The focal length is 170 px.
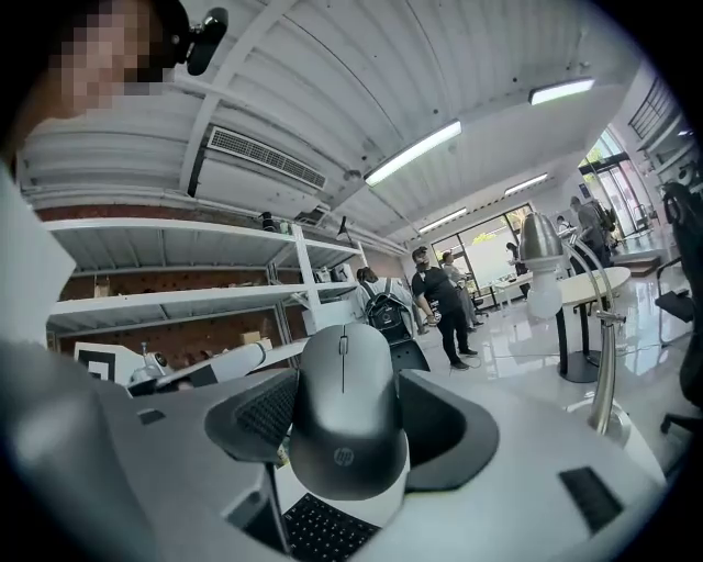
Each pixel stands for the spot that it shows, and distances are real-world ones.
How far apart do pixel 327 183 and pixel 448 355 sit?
2.795 m

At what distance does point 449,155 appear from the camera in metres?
1.899

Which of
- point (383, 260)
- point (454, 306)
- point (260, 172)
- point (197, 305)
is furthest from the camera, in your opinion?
point (383, 260)

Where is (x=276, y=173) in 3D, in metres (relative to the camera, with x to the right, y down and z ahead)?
(-0.738, -1.140, 1.415)

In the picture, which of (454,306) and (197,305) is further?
(454,306)

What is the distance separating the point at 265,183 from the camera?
54.93 inches

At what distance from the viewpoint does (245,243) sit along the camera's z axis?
112.9 cm

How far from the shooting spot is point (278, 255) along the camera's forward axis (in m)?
1.499

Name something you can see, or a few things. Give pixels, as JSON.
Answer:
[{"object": "silver desk lamp", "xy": [538, 262]}, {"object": "grey computer mouse", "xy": [344, 412]}, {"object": "black keyboard", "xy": [324, 531]}]

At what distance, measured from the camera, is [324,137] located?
138.9 centimetres

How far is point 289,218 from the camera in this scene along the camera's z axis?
205.8cm

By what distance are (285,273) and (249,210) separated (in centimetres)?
85.7

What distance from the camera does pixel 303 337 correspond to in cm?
180.2

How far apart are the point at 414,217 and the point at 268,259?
3.243 m

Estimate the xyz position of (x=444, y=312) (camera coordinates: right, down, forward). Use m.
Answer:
(1.097, 0.296, 1.769)

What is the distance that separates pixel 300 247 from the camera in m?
1.338

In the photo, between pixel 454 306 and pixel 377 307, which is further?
pixel 454 306

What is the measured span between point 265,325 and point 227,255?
0.736 metres
